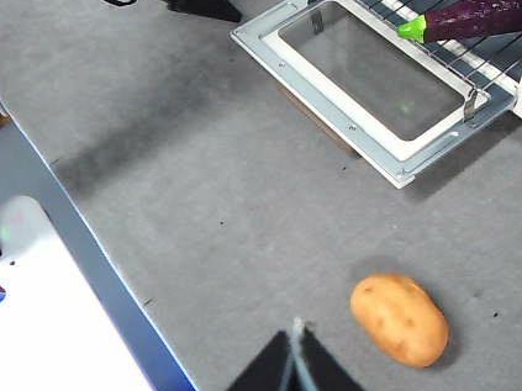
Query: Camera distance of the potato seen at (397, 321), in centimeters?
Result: Around 45.9 centimeters.
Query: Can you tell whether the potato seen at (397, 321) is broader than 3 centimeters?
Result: Yes
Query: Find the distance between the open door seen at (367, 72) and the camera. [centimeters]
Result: It's 66.2 centimeters away.
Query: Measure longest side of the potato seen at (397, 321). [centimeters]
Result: That's around 8.9 centimeters.
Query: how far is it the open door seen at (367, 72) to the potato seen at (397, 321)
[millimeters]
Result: Roughly 335 millimeters in a straight line.
